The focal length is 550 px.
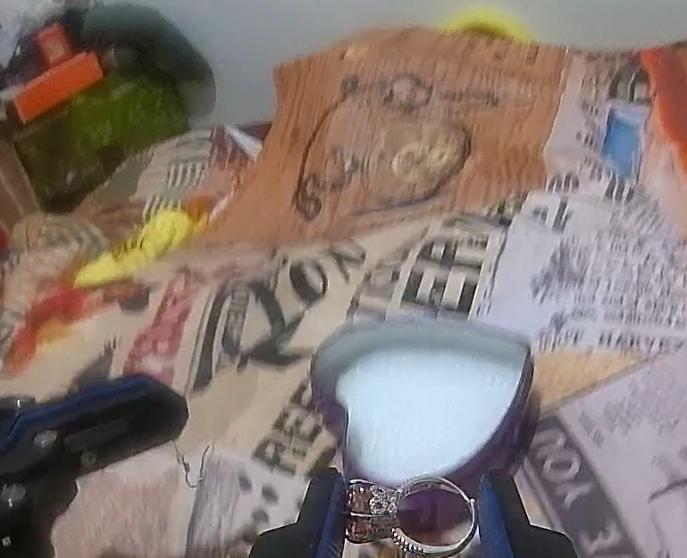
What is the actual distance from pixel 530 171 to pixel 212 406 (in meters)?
0.365

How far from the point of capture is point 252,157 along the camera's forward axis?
1.066m

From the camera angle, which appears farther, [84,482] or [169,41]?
[169,41]

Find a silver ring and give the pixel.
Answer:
(422, 516)

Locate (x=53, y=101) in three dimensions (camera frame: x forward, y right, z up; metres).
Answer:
(1.392, -0.847, 0.535)

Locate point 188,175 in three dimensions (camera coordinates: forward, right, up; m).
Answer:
(1.099, -0.319, 0.218)

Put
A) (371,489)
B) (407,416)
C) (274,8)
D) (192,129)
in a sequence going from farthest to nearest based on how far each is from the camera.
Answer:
(192,129) → (274,8) → (407,416) → (371,489)

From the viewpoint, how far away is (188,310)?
0.377 meters

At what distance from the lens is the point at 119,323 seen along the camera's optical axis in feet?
1.290

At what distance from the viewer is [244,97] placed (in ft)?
5.709

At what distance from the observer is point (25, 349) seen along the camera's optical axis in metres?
0.416

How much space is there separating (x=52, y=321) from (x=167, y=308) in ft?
0.415

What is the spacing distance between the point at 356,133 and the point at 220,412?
441 mm

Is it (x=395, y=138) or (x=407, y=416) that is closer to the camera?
(x=407, y=416)

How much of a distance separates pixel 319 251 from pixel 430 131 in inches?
8.09

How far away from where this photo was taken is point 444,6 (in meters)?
1.332

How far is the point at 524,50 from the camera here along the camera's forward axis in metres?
0.763

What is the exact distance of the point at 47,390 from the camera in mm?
351
